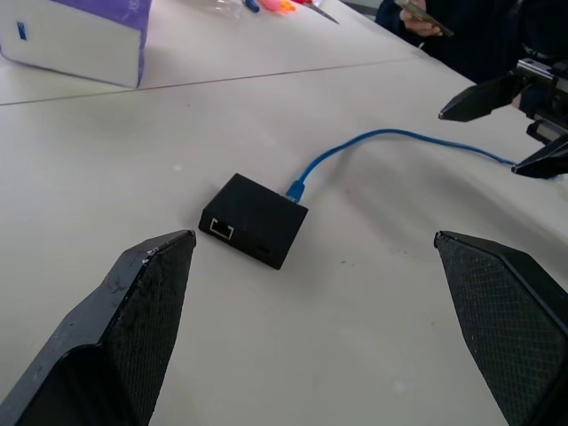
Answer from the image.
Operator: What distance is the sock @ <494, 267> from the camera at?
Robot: Can't see any sock
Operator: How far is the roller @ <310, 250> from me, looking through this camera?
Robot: No roller visible
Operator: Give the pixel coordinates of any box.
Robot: <254, 221>
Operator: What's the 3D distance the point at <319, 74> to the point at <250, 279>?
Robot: Roughly 34.5 cm
